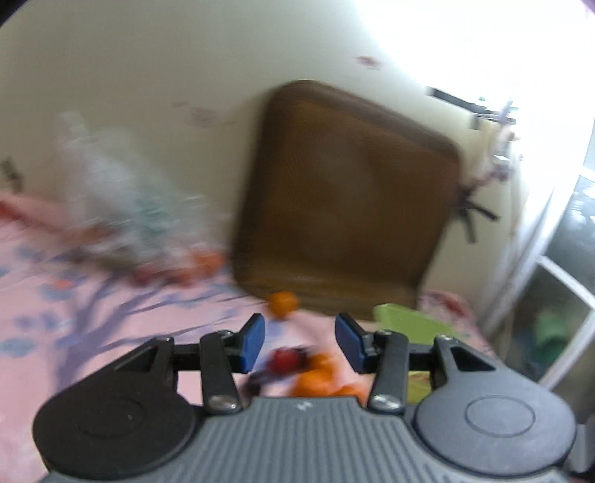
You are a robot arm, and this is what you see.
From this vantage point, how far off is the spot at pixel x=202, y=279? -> Approximately 36.8 cm.
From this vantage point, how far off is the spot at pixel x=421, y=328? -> Approximately 41.4 cm.
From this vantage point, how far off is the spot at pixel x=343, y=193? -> Approximately 41.1 cm.
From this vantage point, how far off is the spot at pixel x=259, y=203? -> Approximately 39.9 cm.
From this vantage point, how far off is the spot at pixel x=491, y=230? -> Approximately 55.0 cm.
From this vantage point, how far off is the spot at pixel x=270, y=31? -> Approximately 28.6 cm.
